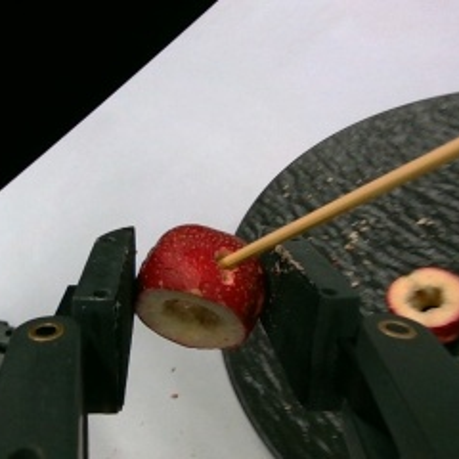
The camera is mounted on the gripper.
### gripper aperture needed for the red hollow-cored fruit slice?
Approx. 2.6 centimetres.

